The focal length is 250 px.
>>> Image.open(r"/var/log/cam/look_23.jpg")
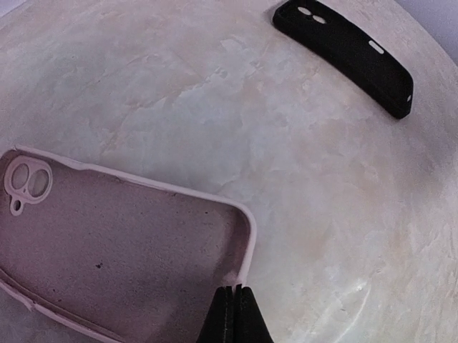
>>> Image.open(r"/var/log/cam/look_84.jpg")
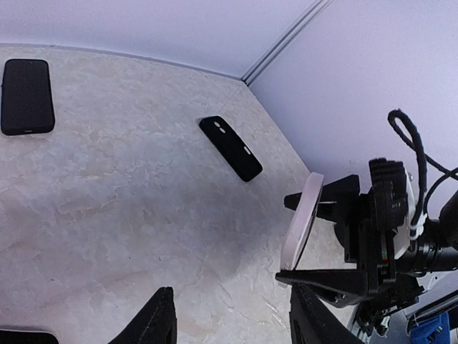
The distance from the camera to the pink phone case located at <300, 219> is 18 centimetres.
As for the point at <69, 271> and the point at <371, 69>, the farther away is the point at <371, 69>.
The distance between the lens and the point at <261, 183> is 51 centimetres.
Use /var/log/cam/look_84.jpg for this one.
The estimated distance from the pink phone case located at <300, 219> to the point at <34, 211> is 26 centimetres.
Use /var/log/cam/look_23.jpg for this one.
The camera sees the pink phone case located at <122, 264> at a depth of 10 centimetres.
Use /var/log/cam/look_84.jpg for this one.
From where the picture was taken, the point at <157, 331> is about 7 centimetres away.
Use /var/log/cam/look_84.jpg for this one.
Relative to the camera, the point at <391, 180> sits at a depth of 14 centimetres.
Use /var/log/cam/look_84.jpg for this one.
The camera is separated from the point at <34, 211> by 20 centimetres.
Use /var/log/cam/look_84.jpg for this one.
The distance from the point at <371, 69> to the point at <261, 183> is 49 centimetres.
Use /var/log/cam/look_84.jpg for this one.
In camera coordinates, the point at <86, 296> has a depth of 20 centimetres.
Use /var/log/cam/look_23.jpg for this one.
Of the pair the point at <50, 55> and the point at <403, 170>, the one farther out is the point at <403, 170>.
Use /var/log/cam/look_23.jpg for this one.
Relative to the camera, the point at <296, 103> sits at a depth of 17 centimetres.
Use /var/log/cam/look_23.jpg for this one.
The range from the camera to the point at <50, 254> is 10 centimetres.
